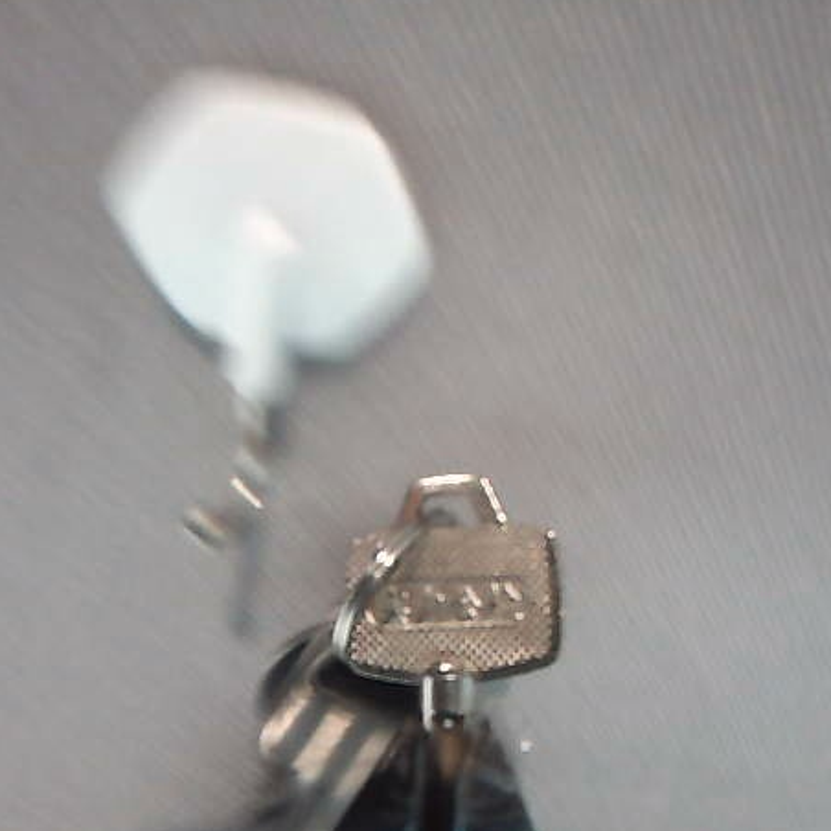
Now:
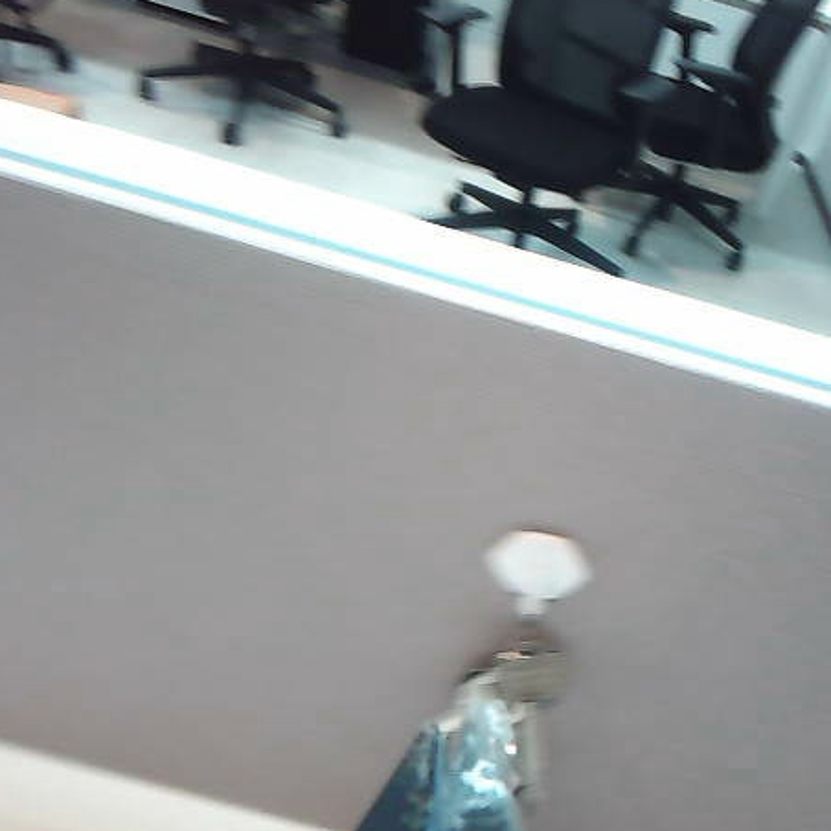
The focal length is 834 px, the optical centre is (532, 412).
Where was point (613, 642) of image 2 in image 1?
[501, 490]
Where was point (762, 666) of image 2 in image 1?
out of view
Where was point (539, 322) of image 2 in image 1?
out of view
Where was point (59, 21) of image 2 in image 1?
out of view
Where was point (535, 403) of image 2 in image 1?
out of view
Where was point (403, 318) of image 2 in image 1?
out of view
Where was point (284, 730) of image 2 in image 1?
out of view
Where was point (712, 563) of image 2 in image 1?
[799, 182]
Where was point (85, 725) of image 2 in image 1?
out of view
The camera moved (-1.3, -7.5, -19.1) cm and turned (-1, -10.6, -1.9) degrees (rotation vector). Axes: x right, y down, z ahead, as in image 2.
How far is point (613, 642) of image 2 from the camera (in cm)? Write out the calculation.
Match in image 1: (501, 490)
Lens distortion: small
Corrected for the turn = (501, 490) rotated by (1, 10.6, 1.9) degrees = (654, 478)
Parallax in y = 478 - 642 = -164 px
Pixels from centre = 478 - 412 = 66 px
Depth = (focal length * move down - pixels from centre * move ahead) / parallax = (834 * (-7.5) - 66 * (-19.1)) / (-164) = (-6255 - (-1260.6)) / (-164) = -4994.4 / (-164) = 30.5 cm
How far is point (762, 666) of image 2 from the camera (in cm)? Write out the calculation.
Match in image 1: out of view, so can't triangulate
Depth by eye ≈ 30.2 cm
